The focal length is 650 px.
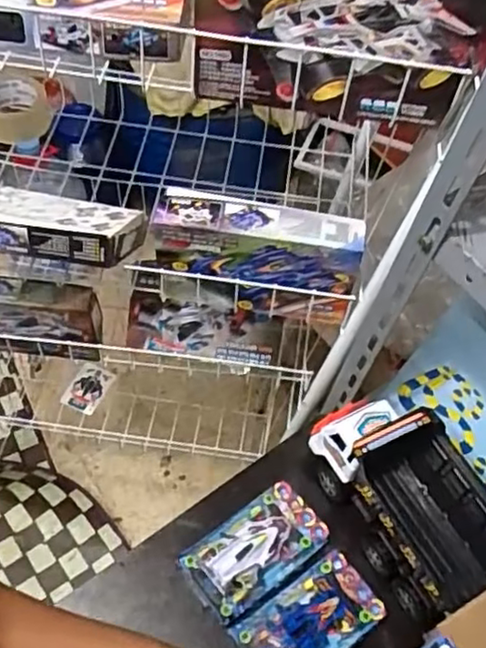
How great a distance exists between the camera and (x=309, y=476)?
90.0cm

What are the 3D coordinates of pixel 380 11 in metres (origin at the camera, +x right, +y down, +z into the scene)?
(0.109, -0.248, 0.521)

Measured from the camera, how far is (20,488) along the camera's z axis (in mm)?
1529

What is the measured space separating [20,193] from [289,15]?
0.459m

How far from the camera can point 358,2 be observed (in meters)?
0.515

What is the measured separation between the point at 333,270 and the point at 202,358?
12.02 inches

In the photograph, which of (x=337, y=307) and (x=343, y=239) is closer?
(x=343, y=239)

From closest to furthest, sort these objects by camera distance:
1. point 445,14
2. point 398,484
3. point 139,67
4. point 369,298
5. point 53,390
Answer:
point 445,14 < point 139,67 < point 369,298 < point 398,484 < point 53,390

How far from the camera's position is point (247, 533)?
0.803 meters

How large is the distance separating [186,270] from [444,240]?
30.8 centimetres

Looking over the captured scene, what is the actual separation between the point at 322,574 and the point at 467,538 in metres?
0.182

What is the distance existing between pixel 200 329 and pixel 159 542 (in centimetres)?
31.3

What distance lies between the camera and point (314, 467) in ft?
2.967

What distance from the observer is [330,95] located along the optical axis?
1.900 ft

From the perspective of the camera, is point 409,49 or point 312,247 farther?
point 312,247

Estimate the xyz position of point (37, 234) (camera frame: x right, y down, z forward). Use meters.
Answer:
(-0.230, -0.100, 0.728)

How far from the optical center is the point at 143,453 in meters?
1.666

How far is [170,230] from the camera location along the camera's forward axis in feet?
2.337

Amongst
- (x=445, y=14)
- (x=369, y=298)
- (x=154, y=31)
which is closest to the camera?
(x=445, y=14)

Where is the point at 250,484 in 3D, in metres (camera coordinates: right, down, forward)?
(0.010, 0.221, 0.885)

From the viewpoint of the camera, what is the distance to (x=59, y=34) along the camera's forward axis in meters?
0.605

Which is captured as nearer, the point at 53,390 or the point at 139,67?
the point at 139,67

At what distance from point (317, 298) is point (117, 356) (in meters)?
0.364
